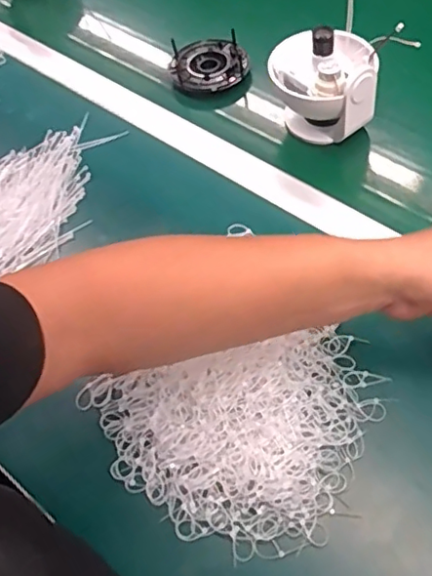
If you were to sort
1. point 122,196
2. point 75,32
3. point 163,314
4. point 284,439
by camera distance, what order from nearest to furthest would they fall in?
point 163,314 < point 284,439 < point 122,196 < point 75,32

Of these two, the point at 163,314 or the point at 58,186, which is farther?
the point at 58,186

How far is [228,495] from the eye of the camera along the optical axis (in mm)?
449

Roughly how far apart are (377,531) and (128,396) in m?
0.226

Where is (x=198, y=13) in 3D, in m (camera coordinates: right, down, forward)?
(-0.029, -0.490, 1.002)

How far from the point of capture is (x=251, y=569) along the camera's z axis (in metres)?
0.428

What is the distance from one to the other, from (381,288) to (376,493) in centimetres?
16.2

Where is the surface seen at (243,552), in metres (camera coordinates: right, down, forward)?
(0.022, 0.192, 0.434)

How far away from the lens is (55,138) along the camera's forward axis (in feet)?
2.278

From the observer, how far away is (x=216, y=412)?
1.525 ft

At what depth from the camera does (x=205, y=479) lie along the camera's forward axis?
454 mm

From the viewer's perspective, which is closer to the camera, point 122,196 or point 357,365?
point 357,365

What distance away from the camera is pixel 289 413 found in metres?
0.460

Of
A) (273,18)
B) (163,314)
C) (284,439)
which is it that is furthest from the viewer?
(273,18)

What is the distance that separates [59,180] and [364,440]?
1.395ft

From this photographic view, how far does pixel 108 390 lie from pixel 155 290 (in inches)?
6.37

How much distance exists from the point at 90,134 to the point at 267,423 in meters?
0.421

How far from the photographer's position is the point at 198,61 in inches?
28.51

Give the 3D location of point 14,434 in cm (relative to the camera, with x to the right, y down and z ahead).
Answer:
(-16.2, 11.8, 50.4)

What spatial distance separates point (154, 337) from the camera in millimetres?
400

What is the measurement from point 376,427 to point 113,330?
22.6 centimetres

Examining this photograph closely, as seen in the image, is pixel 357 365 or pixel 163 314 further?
pixel 357 365

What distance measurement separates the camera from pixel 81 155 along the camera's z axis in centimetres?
68.2
